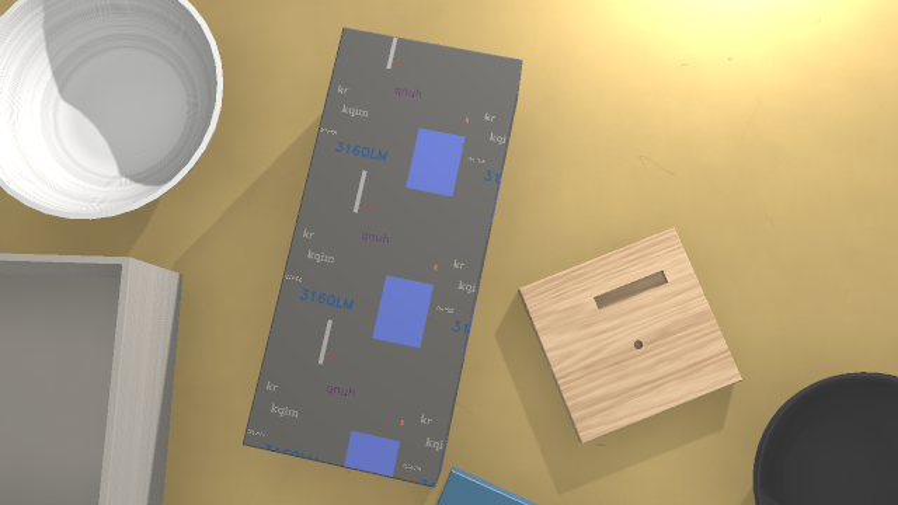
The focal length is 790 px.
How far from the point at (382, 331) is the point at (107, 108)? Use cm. around 20.8 cm
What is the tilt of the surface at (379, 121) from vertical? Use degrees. around 90°
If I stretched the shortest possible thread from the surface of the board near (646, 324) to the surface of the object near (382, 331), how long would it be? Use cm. around 2.0 cm
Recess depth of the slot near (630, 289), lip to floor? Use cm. around 0.4 cm
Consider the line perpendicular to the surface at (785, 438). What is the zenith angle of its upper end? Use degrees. around 32°
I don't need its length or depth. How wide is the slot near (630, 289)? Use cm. around 0.7 cm
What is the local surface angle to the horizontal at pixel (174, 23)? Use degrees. around 52°
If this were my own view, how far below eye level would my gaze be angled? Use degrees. around 81°
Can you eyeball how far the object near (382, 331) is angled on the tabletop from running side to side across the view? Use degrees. around 78°
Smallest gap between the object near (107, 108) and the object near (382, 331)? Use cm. around 5.6 cm
